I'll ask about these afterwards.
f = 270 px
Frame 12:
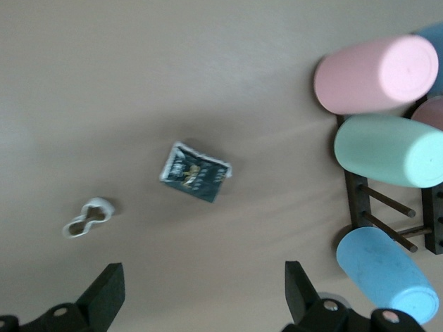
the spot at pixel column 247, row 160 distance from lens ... 0.363m
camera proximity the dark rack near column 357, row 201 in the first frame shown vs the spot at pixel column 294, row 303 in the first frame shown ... The spot at pixel column 294, row 303 in the first frame shown
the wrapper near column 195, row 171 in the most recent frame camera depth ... 0.346m
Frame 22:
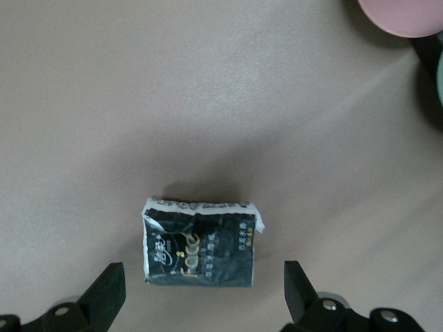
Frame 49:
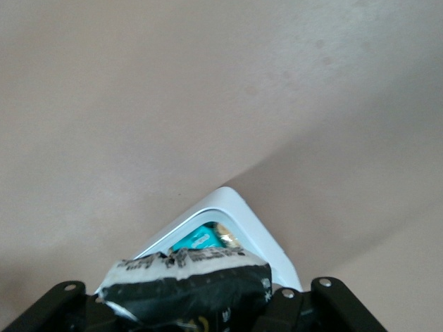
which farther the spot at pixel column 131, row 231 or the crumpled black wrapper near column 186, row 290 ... The spot at pixel column 131, row 231
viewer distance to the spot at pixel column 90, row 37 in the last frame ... 0.325m
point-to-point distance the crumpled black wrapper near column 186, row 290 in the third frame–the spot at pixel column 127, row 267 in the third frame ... 0.025m
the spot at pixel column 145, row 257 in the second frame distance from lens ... 0.181m
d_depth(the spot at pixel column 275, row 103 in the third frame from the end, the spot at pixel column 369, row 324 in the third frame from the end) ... 0.250m
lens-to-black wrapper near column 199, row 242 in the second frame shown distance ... 0.178m
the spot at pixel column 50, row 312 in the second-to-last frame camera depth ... 0.102m
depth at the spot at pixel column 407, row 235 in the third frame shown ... 0.309m
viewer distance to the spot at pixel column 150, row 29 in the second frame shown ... 0.179m
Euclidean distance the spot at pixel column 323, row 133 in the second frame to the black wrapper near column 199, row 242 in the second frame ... 0.113m
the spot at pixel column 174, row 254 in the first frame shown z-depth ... 0.389m
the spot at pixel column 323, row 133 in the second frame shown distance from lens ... 0.190m
